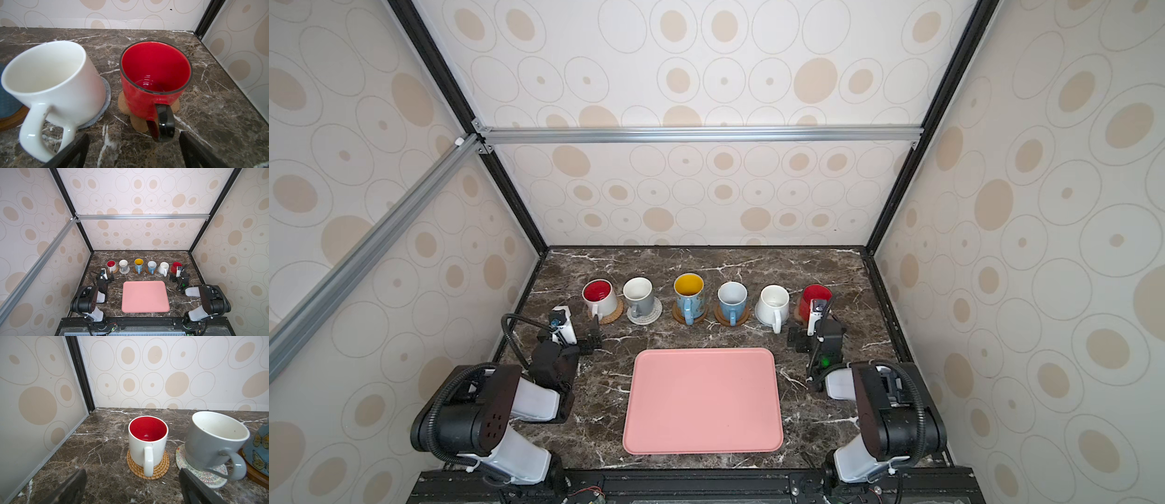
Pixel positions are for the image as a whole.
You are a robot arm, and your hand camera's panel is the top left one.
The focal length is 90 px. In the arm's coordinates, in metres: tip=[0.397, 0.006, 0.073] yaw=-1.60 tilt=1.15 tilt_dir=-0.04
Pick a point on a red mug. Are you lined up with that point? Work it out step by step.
Red mug: pixel (154, 81)
Where the gripper would land if it went straight down: (132, 146)
Gap right in the image ~ 0.042 m
Gap up in the image ~ 0.098 m
Image right, in the arm's axes = (cos(yaw), sin(yaw)) = (cos(-1.60), sin(-1.60)) = (-0.029, -1.000)
Image up, in the arm's axes = (-sin(yaw), cos(yaw)) = (1.000, -0.029)
Move = gap right * image right + gap up * image up = 0.042 * (-0.029, -1.000) + 0.098 * (1.000, -0.029) = (0.097, -0.045) m
Goal = tip + move = (0.397, 0.006) + (0.097, -0.045) = (0.494, -0.039) m
Distance to move = sqrt(0.097**2 + (-0.045)**2) = 0.107 m
Lined up (within 0.02 m)? 0.107 >= 0.02, so no
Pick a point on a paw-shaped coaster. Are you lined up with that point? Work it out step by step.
Paw-shaped coaster: pixel (138, 122)
Where the gripper would land if it went straight down: (132, 146)
Gap right in the image ~ 0.010 m
Gap up in the image ~ 0.031 m
Image right, in the arm's axes = (cos(yaw), sin(yaw)) = (cos(-1.60), sin(-1.60)) = (-0.029, -1.000)
Image up, in the arm's axes = (-sin(yaw), cos(yaw)) = (1.000, -0.029)
Move = gap right * image right + gap up * image up = 0.010 * (-0.029, -1.000) + 0.031 * (1.000, -0.029) = (0.031, -0.011) m
Goal = tip + move = (0.397, 0.006) + (0.031, -0.011) = (0.428, -0.005) m
Distance to move = sqrt(0.031**2 + (-0.011)**2) = 0.033 m
Lined up (within 0.02 m)? 0.033 >= 0.02, so no
